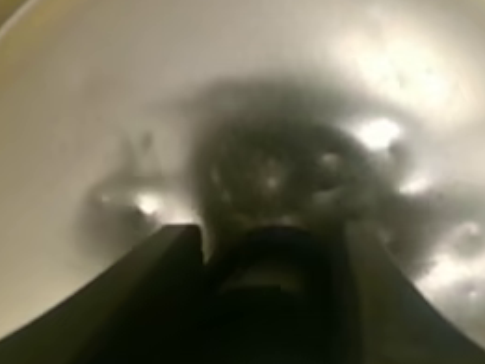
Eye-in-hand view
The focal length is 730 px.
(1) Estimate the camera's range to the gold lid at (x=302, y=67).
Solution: about 134 millimetres
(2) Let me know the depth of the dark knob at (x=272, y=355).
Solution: about 117 millimetres
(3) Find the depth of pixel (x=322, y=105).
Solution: about 135 millimetres
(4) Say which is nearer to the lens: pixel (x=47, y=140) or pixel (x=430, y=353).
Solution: pixel (x=430, y=353)
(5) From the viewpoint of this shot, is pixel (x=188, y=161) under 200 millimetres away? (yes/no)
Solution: yes
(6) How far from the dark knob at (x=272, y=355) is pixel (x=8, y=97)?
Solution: about 71 millimetres
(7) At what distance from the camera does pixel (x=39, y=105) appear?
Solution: about 144 millimetres
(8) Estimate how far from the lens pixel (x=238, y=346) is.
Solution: about 118 millimetres
